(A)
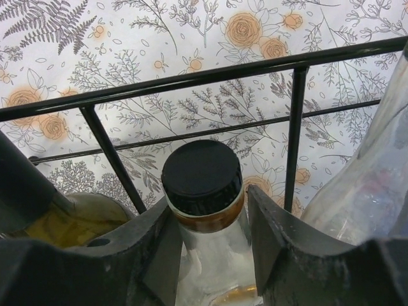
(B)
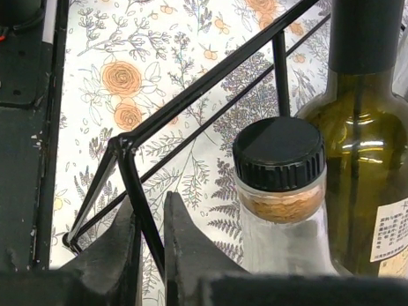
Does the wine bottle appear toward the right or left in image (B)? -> right
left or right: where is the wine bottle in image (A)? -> left
